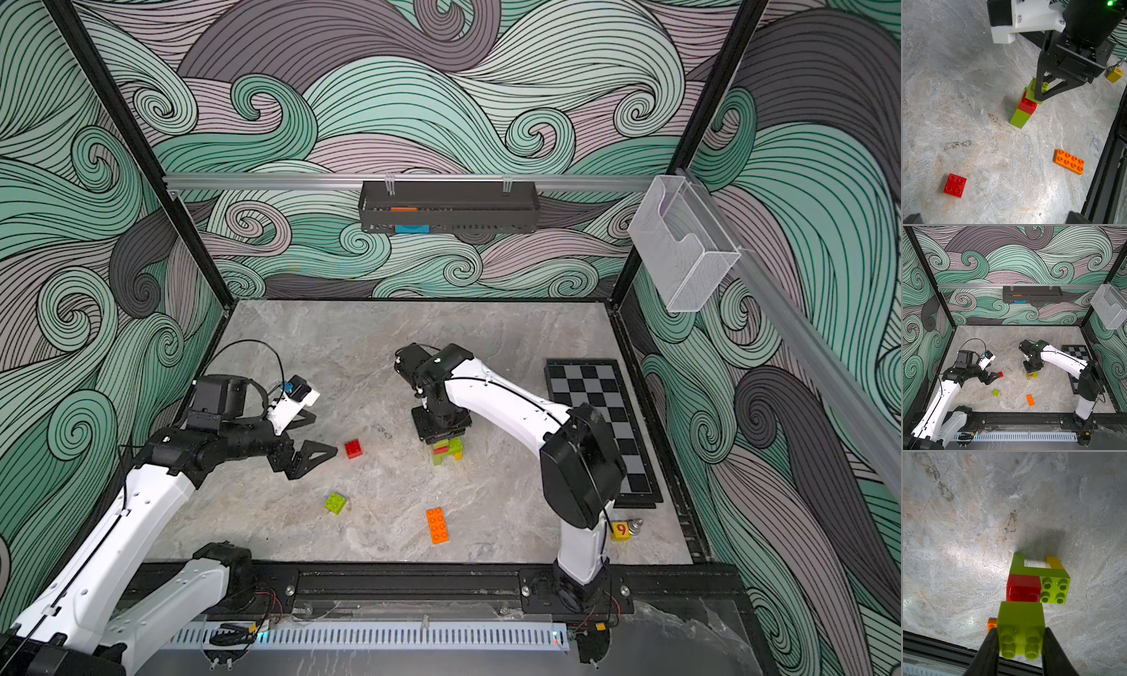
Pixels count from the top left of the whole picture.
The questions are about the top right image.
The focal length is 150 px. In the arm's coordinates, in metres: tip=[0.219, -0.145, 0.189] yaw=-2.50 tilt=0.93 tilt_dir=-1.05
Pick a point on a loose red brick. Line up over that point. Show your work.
Loose red brick: pixel (955, 185)
Where the gripper would land: (975, 215)
Error right in the image ≈ -0.038 m
Error up in the image ≈ 0.044 m
Image right, in the arm's axes = (cos(yaw), sin(yaw)) = (cos(-2.50), sin(-2.50)) = (-0.801, -0.598)
Image up, in the arm's axes = (-sin(yaw), cos(yaw)) = (0.598, -0.801)
Move = error right × image right + error up × image up = -0.038 × (-0.801, -0.598) + 0.044 × (0.598, -0.801) = (0.057, -0.013) m
New position = tip + move = (0.219, -0.145) + (0.057, -0.013) = (0.276, -0.158) m
Distance to move = √(0.057² + (-0.013)²) = 0.058 m
Lined up already (within 0.02 m)? 0.058 ≥ 0.02, so no
